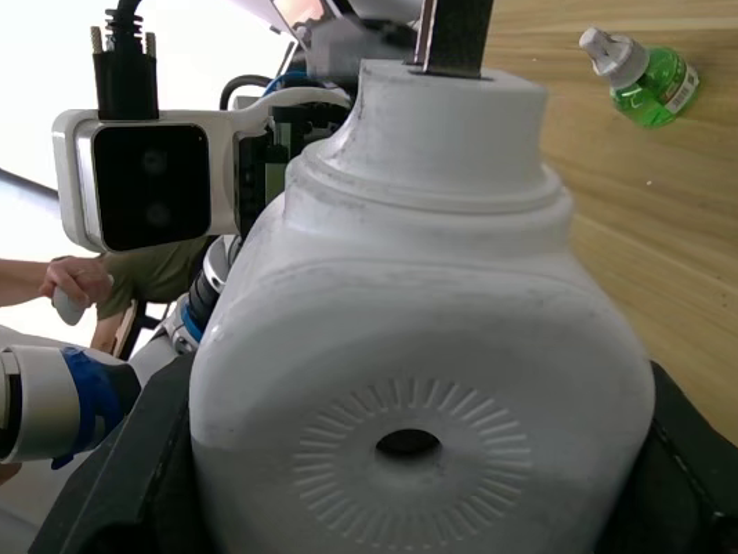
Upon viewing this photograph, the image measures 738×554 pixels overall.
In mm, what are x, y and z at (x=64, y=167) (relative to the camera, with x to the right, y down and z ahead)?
(-97, -35, 167)

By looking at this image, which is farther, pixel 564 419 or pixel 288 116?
pixel 288 116

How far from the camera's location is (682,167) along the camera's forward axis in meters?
0.348

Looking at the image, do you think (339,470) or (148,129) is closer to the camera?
(339,470)

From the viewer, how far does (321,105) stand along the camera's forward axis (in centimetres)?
21.5

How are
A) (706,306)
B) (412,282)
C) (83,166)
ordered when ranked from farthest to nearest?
(706,306), (83,166), (412,282)

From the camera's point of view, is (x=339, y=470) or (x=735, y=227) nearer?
(x=339, y=470)

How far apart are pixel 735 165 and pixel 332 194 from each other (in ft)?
1.101

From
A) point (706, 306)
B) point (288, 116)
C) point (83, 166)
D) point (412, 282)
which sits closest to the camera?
point (412, 282)

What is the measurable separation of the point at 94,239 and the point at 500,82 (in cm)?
15.4

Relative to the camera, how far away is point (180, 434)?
0.219 ft

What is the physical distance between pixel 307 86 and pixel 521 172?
6.95 inches

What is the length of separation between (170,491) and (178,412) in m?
0.013

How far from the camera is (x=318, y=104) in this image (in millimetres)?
215

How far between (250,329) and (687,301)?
12.51 inches

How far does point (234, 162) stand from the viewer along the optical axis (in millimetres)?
192

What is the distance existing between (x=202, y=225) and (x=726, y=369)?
0.870ft

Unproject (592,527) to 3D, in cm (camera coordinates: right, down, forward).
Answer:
(3.0, 3.4, 7.2)

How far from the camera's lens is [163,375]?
0.080 m

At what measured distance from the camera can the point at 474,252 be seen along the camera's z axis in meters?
0.062

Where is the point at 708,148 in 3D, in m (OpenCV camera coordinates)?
(0.206, -0.078, 0.338)

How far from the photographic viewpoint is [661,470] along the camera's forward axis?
0.065 meters

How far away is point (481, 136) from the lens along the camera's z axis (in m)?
0.062
